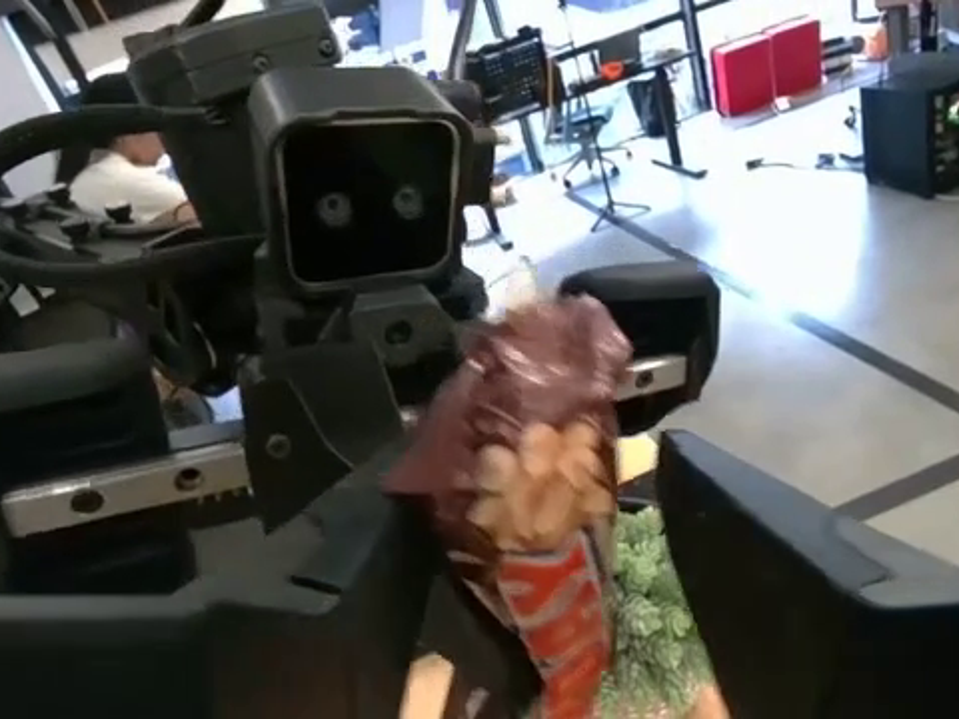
For the plant to come late in a sideways sweep across the picture, which side should the sweep start on, left or right?
Answer:
left
Panning a tight window horizontally from the plant toward the wrapper: is that a pan to the right or left?
Answer:
left
If you pan a magnifier upward starting at the photo's bottom edge, which of the plant or the wrapper does it pass over first?
Answer:
the plant
